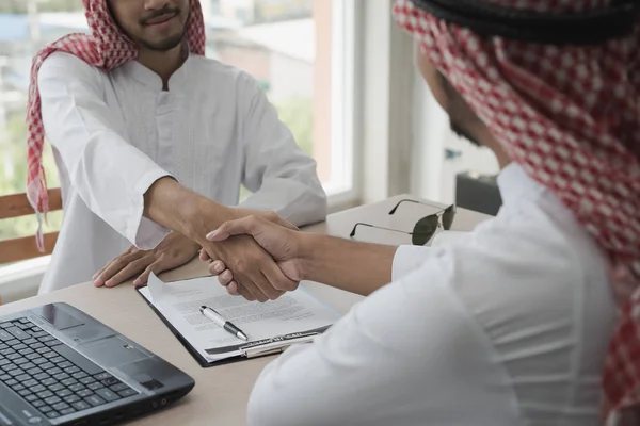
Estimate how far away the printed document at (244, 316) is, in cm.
139.7
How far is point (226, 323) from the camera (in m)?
1.335
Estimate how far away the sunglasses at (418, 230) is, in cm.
178.9
